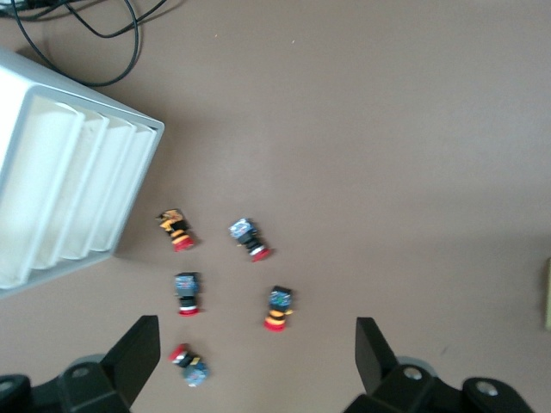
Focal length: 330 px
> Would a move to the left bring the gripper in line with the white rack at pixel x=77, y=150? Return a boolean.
True
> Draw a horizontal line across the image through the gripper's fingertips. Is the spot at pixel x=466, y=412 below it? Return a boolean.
True.
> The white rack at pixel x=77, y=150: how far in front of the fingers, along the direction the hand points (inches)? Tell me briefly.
Around 11.4 inches to go.
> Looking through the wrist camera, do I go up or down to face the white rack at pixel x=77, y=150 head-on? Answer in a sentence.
Move up in the image.
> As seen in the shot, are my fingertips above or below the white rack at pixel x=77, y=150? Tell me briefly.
In the shot, the fingertips are below the white rack at pixel x=77, y=150.
